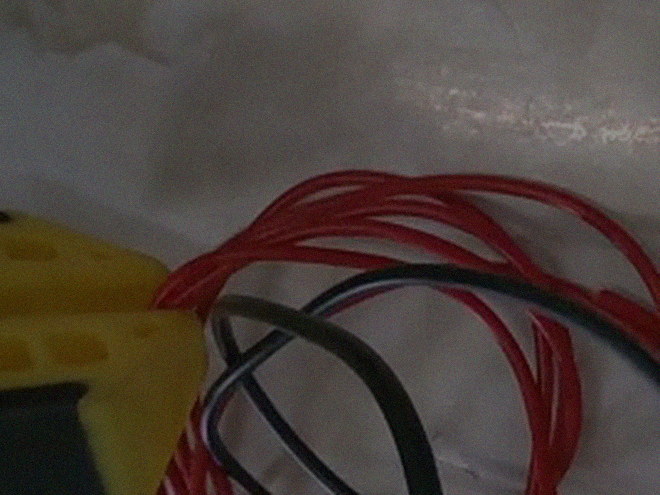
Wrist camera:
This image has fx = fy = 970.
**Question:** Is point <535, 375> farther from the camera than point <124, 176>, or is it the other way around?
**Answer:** point <124, 176>

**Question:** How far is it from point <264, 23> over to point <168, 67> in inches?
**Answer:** approximately 1.0 in

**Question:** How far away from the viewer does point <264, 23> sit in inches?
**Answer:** approximately 8.2 in

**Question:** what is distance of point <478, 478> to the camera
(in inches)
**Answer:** approximately 7.9 in

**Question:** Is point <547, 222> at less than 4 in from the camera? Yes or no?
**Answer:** no

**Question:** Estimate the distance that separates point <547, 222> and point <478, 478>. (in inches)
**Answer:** approximately 2.2 in

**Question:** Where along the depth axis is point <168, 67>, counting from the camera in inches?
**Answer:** approximately 8.6 in

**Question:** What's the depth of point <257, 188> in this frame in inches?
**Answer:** approximately 8.4 in

